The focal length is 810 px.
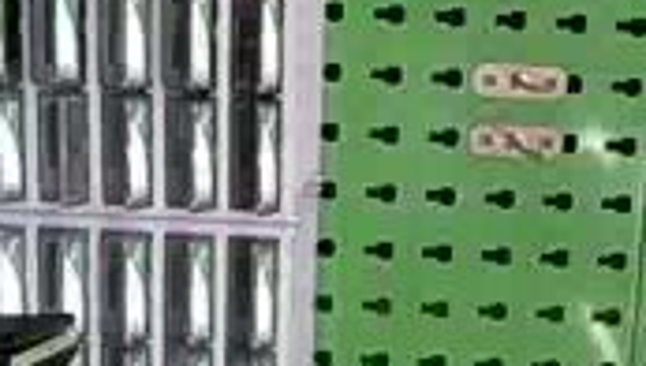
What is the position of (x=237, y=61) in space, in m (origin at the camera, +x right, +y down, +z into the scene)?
(-0.055, -0.082, 0.546)

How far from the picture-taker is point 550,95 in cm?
67.0

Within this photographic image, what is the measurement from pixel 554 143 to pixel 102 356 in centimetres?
39.1

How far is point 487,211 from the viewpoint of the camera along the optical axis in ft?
2.30

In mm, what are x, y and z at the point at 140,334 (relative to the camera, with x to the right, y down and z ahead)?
(-122, 102, 577)

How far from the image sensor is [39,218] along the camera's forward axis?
0.57m

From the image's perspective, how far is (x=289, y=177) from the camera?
55.7 centimetres

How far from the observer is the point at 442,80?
705 millimetres

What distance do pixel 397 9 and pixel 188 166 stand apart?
0.24 metres

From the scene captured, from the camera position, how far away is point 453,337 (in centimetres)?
72.8

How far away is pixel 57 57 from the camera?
1.780ft

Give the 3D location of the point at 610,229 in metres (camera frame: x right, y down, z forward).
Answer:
(0.254, 0.041, 0.691)

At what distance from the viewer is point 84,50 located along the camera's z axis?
54.8 centimetres

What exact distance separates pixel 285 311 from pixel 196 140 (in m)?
0.13

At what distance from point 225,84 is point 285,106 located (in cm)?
4.2

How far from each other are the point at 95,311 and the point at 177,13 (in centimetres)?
21.1

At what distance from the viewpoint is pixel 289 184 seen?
0.56 meters

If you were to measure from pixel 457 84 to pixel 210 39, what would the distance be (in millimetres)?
255
